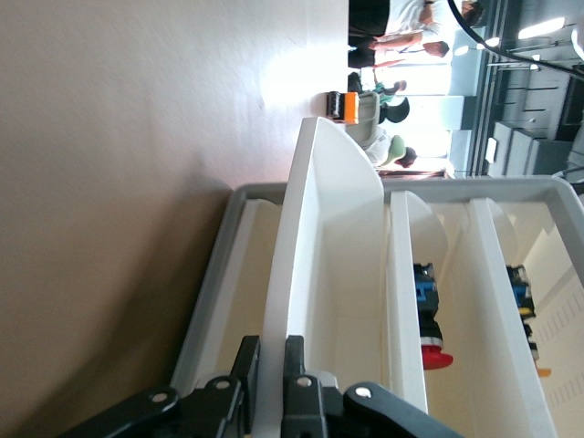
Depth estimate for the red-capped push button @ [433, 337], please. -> 9.9 inches
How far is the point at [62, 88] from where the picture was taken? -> 5.7 inches
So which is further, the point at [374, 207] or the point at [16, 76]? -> the point at [374, 207]
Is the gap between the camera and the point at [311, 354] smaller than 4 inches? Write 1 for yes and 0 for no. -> 0
